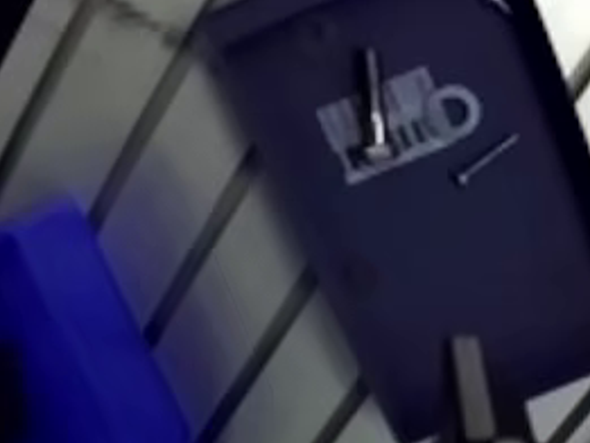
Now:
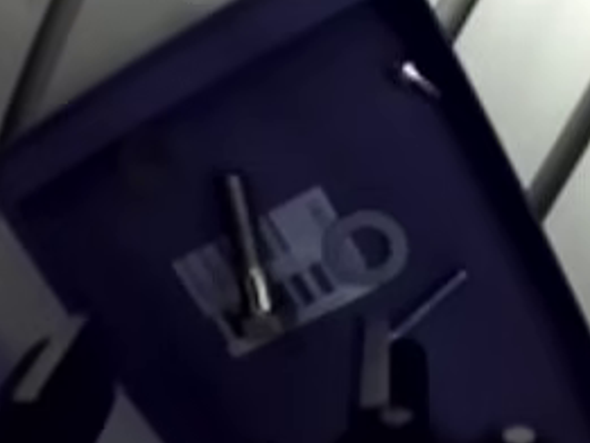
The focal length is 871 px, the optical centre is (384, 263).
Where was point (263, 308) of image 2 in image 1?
[378, 143]
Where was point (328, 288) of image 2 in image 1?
[422, 138]
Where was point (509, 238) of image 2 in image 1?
[548, 120]
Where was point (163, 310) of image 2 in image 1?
[304, 144]
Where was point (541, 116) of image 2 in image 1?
[573, 36]
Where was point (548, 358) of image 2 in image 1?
[568, 207]
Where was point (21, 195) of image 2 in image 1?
[227, 42]
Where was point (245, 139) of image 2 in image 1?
[380, 27]
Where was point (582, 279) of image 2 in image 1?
out of view
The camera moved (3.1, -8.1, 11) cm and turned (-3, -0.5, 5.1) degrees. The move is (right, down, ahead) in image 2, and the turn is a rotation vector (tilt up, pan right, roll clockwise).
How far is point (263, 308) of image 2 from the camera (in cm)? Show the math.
Same point in image 1: (378, 143)
Lens distortion: small
With the camera's turn undone = (378, 143) rotated by (3, 0.5, -5.1) degrees = (373, 97)
Parallax in y = 97 - 308 = -211 px
Pixels from centre = 97 - 263 = -166 px
Depth = (focal length × move down - pixels from centre × move ahead) / parallax = (871 × (-8.1) - (-166) × 11) / (-211) = (-7055.1 - (-1826)) / (-211) = -5229.1 / (-211) = 24.8 cm
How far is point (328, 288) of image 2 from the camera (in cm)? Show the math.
Same point in image 1: (422, 138)
Lens distortion: small
With the camera's turn undone = (422, 138) rotated by (3, 0.5, -5.1) degrees = (417, 88)
Parallax in y = 88 - 288 = -200 px
Pixels from centre = 88 - 263 = -175 px
Depth = (focal length × move down - pixels from centre × move ahead) / parallax = (871 × (-8.1) - (-175) × 11) / (-200) = (-7055.1 - (-1925)) / (-200) = -5130.1 / (-200) = 25.7 cm
